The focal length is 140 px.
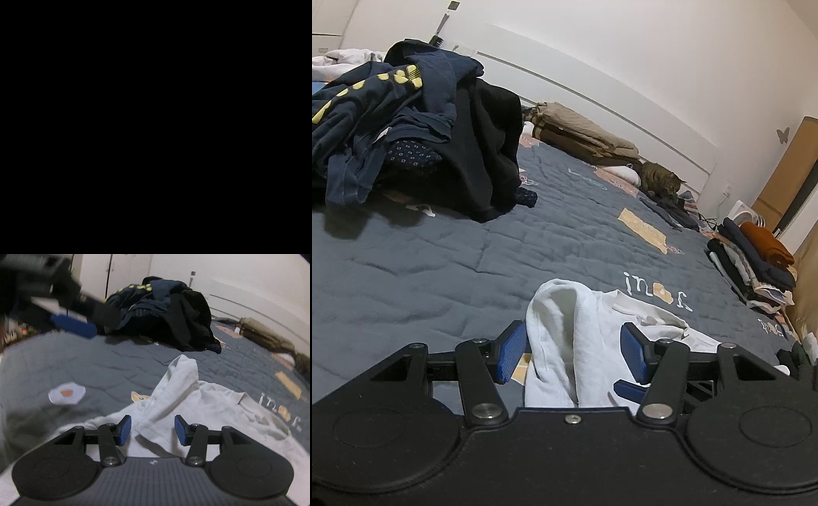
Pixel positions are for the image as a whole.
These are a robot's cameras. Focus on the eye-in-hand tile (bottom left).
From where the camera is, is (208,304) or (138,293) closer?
(138,293)

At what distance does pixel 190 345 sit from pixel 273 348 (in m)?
1.047

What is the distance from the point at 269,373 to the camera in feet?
1.729

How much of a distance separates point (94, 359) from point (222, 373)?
1.212 feet

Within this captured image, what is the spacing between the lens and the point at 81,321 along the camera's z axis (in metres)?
0.142

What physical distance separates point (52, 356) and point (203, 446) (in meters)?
0.421

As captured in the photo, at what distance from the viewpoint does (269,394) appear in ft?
1.188

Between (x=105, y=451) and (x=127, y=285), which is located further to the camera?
(x=127, y=285)

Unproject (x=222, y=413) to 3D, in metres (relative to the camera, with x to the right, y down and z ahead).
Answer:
(0.128, 0.053, 0.240)

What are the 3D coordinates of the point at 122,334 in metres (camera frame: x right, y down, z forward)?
(-0.116, -0.188, 0.519)

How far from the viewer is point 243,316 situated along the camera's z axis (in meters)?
1.243

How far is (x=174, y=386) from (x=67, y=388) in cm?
20.7

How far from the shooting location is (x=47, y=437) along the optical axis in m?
0.159

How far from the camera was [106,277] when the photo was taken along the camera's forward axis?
4.697ft

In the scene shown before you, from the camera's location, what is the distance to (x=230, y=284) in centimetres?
121.7

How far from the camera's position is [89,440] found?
8.2 cm

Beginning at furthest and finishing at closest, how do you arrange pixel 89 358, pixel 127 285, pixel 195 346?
1. pixel 127 285
2. pixel 195 346
3. pixel 89 358
